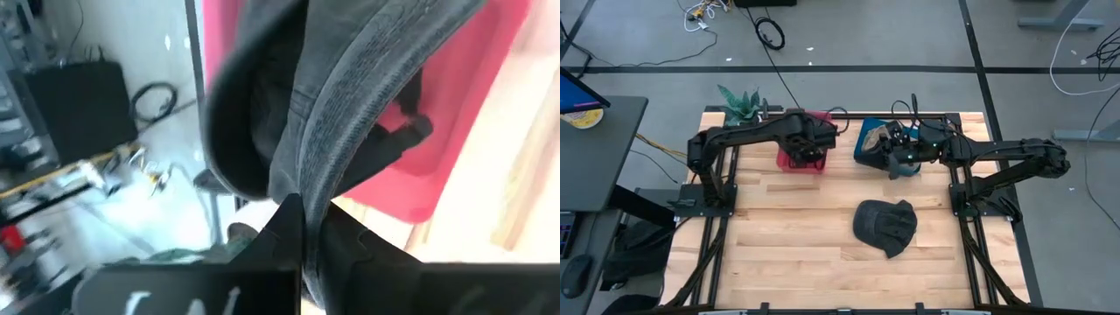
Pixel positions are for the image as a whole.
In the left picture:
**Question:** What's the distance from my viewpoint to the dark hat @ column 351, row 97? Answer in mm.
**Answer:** 83 mm.

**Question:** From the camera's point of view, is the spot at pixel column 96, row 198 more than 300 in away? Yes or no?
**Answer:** No.

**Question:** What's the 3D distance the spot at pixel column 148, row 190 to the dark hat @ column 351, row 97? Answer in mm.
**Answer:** 2661 mm.

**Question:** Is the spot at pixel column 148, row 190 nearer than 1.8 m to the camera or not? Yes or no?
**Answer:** No.

